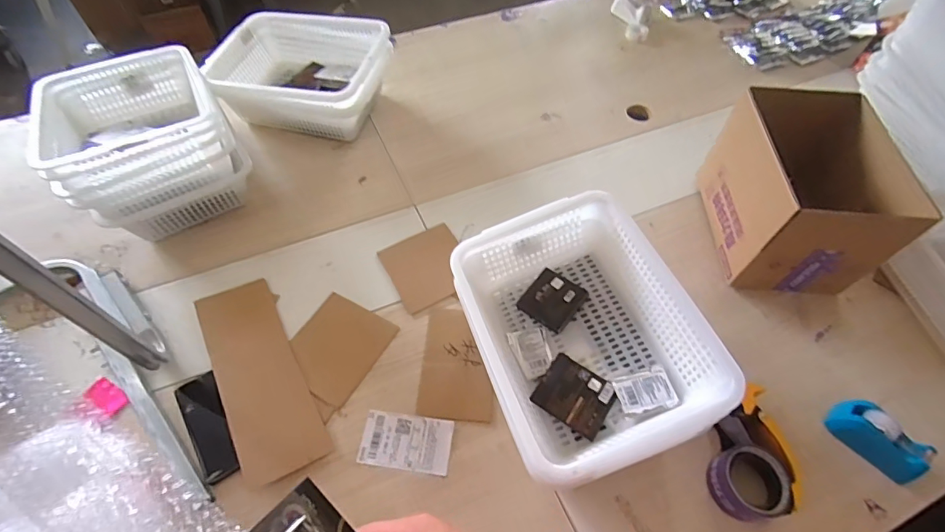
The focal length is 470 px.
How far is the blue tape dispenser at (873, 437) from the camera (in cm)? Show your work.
Endpoints: (834, 404), (926, 473)
True size: about 16.5 cm
Apparent size = sqrt((926 - 834)^2 + (473 - 404)^2) = 115 px
Distance = focal length * true size / apparent size = 470 * 16.5 / 115 = 67.4 cm
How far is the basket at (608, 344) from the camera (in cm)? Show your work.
Endpoints: (548, 203), (652, 457)
True size: about 37.8 cm
Apparent size = sqrt((652 - 548)^2 + (457 - 203)^2) = 274 px
Distance = focal length * true size / apparent size = 470 * 37.8 / 274 = 64.8 cm
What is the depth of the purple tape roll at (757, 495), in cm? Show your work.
Endpoints: (706, 482), (790, 482)
True size: about 11.6 cm
Apparent size = 790 - 706 = 84 px
Distance = focal length * true size / apparent size = 470 * 11.6 / 84 = 64.9 cm
